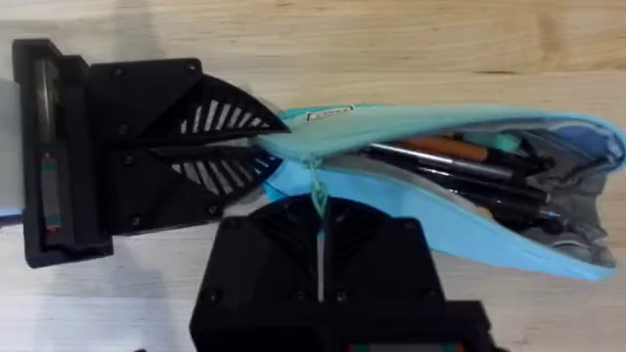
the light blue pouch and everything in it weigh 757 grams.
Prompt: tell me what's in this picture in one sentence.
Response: two black grippers are at an open light blue pouch full of pens on a pale wooden surface.

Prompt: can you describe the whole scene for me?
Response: a light blue zip pouch lies open on a pale wooden surface, with pens and a grey lining showing inside. one black gripper reaches in from the left and another from the bottom, both meeting at the left end of the pouch. the bottom one seems to be at a thin greenish cord by the zip.

Prompt: is the bag at pixel (460,186) more distant from the lens than the surface at (131,170)
Answer yes or no.
Response: Yes

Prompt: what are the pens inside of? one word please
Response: pouch

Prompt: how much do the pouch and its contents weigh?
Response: 757 grams

